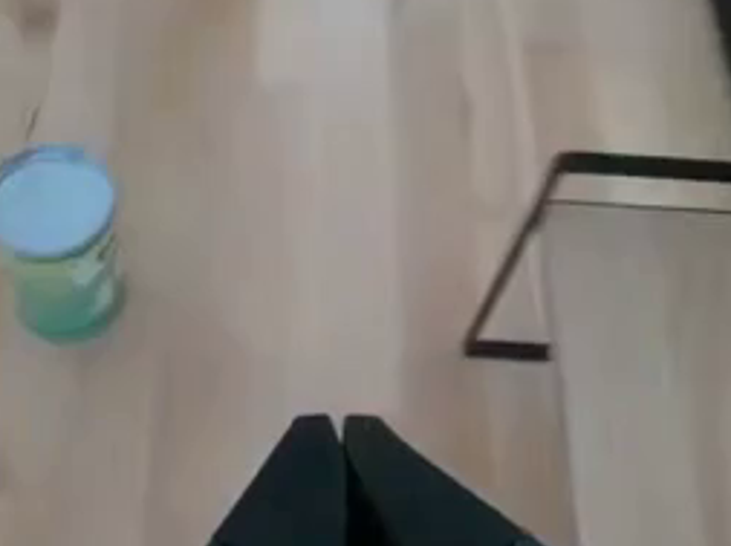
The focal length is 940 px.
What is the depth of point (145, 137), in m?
0.621
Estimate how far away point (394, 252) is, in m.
0.584
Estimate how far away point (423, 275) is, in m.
0.576
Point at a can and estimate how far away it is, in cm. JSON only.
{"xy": [50, 195], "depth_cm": 48.2}
